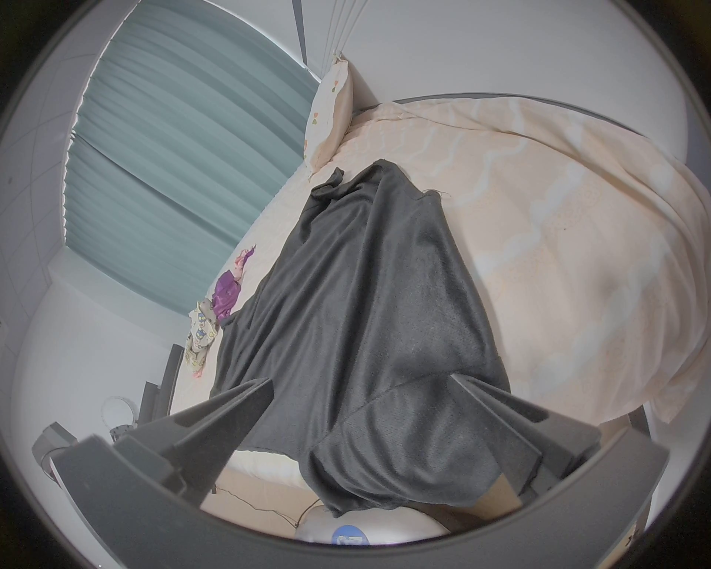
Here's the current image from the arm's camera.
Checking: how far is pixel column 299, row 151 from my camera right now? Round it. -> 52 in.
Report the depth value at pixel column 354, row 197. Round it. -> 11 in.
Along the viewing direction, how far away is pixel column 518, row 267? Round it. -> 4 in.
